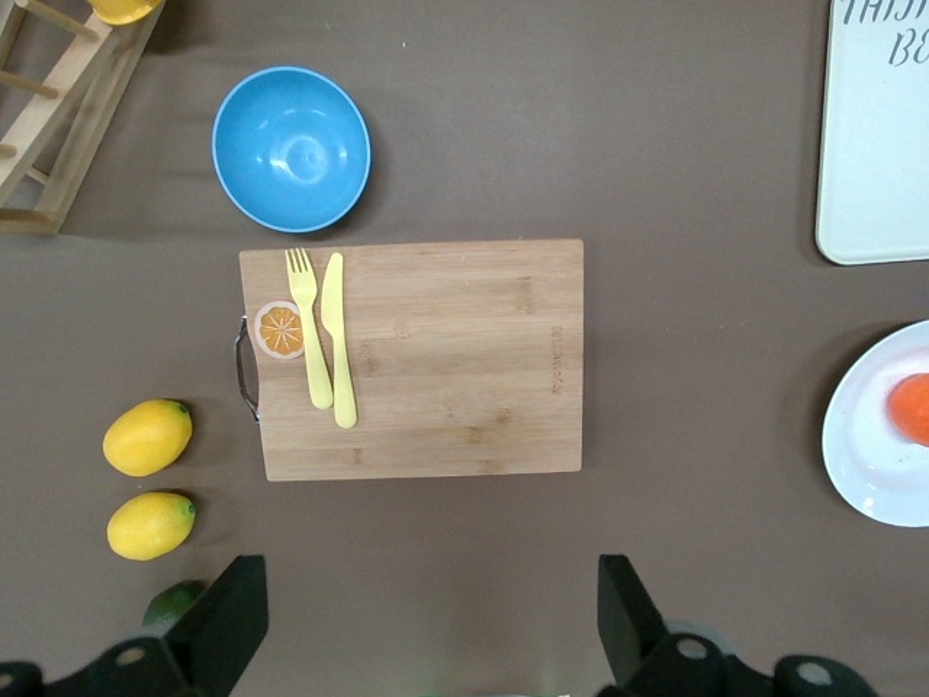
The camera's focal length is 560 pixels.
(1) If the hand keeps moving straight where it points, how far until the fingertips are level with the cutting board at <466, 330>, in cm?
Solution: 39.2
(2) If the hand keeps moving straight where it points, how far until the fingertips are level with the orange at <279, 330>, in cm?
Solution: 38.6
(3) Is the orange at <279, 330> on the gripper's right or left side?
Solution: left
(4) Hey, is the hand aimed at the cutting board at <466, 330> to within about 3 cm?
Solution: no
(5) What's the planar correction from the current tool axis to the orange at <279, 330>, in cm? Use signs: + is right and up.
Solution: -17.4, 5.2
